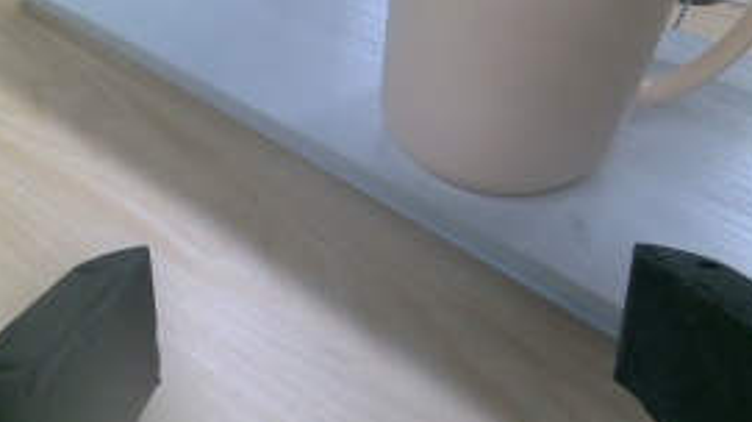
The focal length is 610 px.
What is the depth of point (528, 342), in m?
0.189
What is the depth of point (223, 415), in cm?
17.7
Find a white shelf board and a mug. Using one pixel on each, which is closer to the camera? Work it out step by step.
White shelf board: pixel (206, 4), depth ≈ 28.5 cm
Mug: pixel (523, 45), depth ≈ 15.9 cm
Compare the depths: 15.9 < 28.5
Answer: mug
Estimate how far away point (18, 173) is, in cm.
23.9
